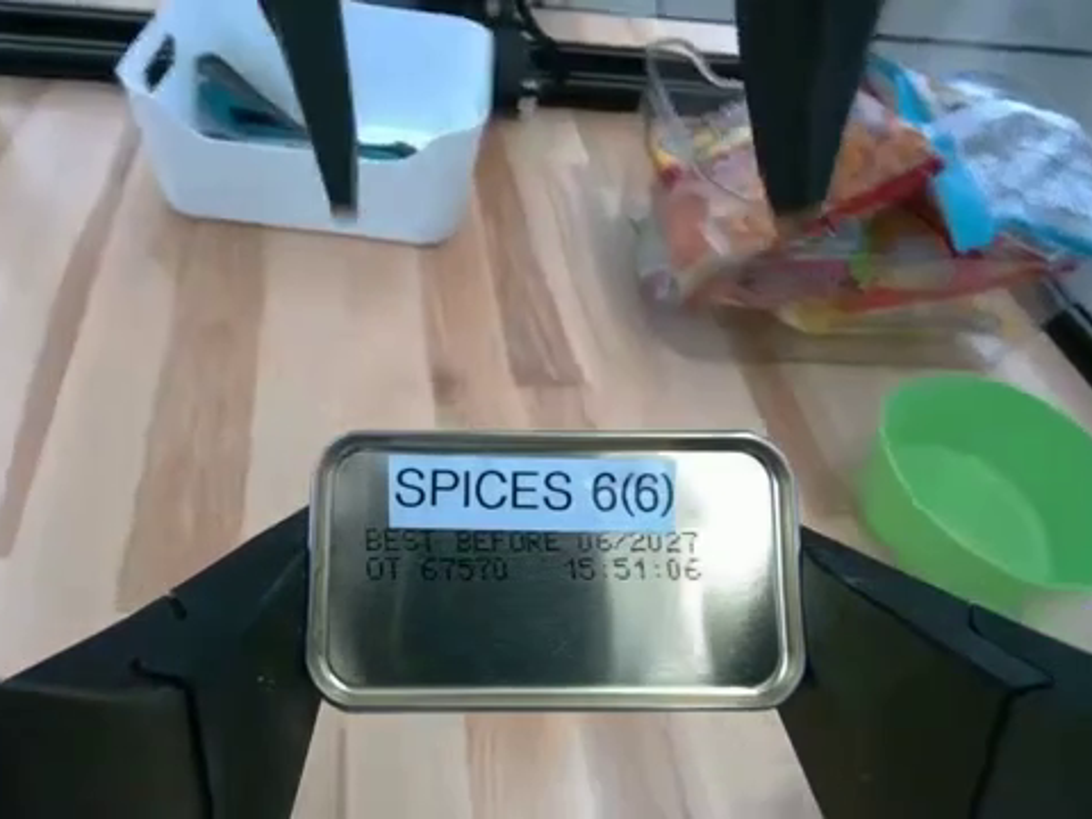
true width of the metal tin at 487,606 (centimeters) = 3
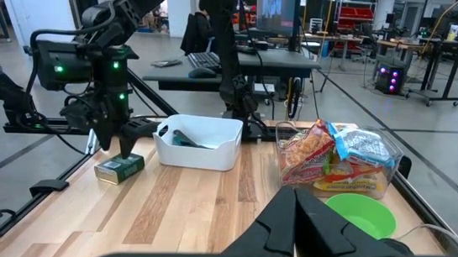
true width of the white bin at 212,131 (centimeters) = 20
